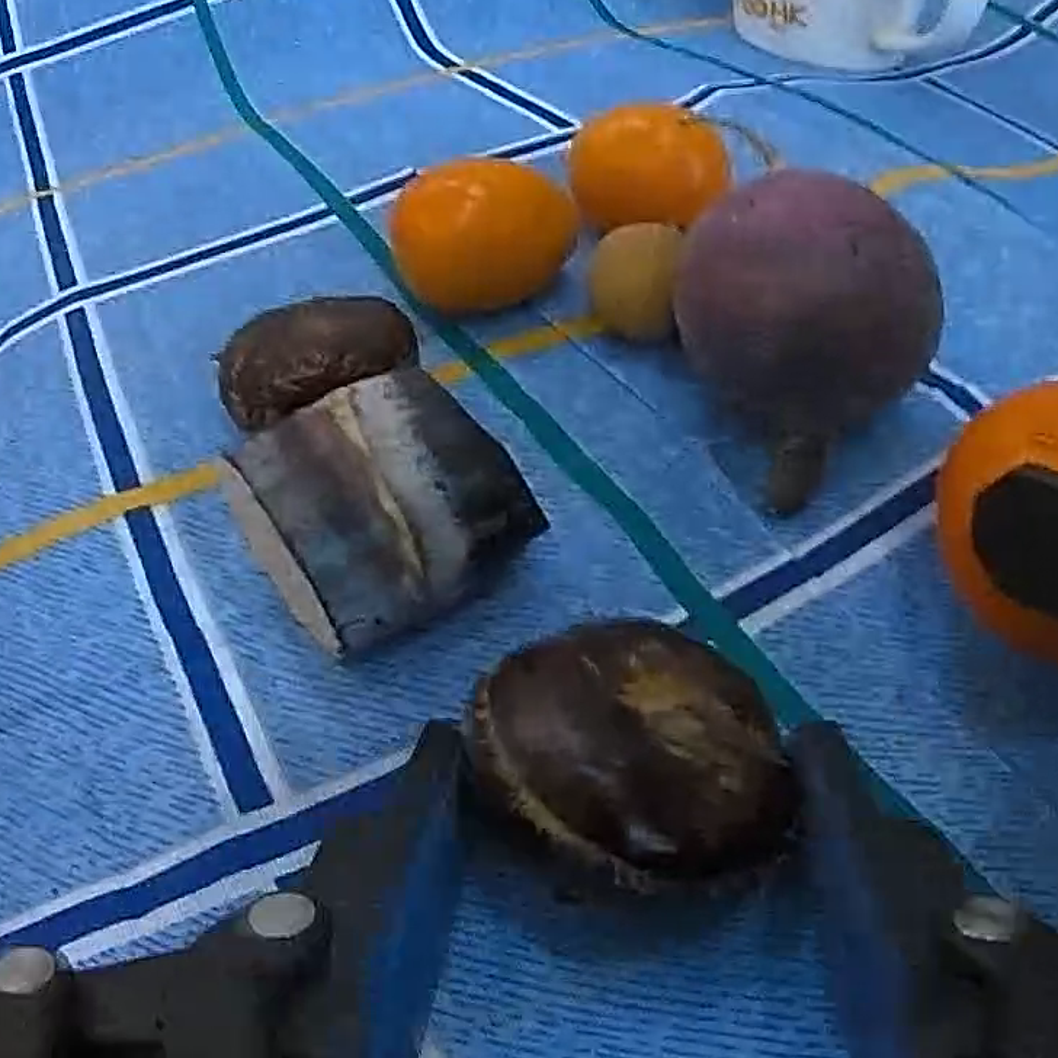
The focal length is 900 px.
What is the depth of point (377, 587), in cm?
12.0
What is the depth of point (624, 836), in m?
0.094
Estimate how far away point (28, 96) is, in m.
0.248
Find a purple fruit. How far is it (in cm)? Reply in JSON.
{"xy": [813, 311], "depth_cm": 14.4}
